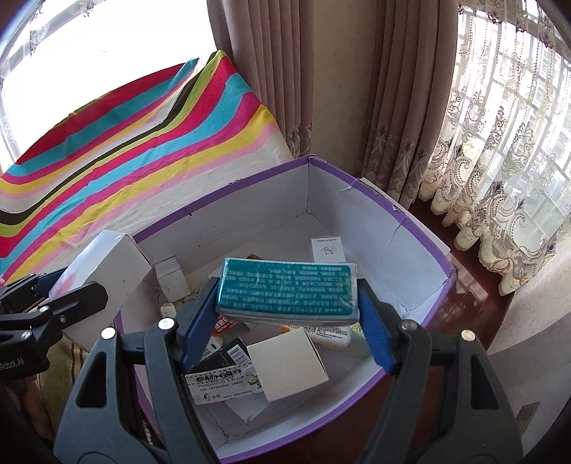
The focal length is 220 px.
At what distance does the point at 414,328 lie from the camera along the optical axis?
69 millimetres

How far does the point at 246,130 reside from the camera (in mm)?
359

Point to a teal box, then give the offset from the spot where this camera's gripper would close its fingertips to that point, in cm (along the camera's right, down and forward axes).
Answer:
[288,287], offset (-0.1, -0.6, -2.6)

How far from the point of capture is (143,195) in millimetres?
272

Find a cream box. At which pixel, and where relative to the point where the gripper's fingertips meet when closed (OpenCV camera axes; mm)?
[288, 359], offset (-2, 73, 23)

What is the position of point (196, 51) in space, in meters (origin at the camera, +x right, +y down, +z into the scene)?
(-0.319, -0.593, 0.538)

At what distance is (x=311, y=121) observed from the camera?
725mm

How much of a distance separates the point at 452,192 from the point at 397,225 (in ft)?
2.677

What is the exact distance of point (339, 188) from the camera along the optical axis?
0.970 feet

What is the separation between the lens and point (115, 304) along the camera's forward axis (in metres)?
0.109

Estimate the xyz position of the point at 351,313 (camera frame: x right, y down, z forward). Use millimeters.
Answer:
(30, 43, 96)

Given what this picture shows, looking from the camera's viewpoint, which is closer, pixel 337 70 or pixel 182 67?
pixel 182 67

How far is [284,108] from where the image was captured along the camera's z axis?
62.3cm

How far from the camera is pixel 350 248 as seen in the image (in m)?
0.328

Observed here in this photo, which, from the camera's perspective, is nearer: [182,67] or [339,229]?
[339,229]

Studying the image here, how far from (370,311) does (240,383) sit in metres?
0.159

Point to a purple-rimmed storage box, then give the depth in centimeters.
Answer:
[420, 235], 21.3 centimeters

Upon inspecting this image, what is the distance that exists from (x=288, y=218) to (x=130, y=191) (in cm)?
26.9

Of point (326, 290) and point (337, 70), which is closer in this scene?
point (326, 290)

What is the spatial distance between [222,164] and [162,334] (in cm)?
28.2
